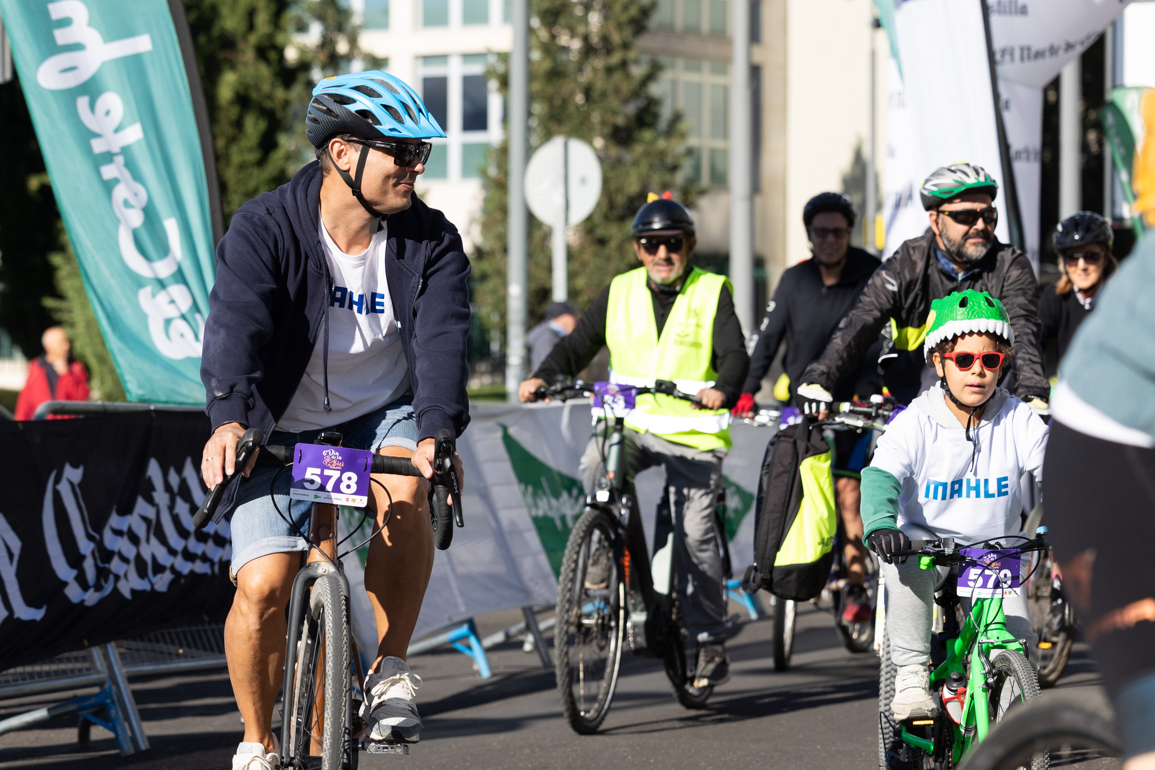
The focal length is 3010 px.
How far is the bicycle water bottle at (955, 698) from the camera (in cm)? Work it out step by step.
Edges: (959, 672), (952, 721)
Real size ≈ 14.6 cm
Size in pixels = √((959 − 952)² + (721 − 672)²) = 49 px
Distance from the camera = focal length × real size ÷ size in pixels = 3010 × 14.6 ÷ 49 = 896.9 cm
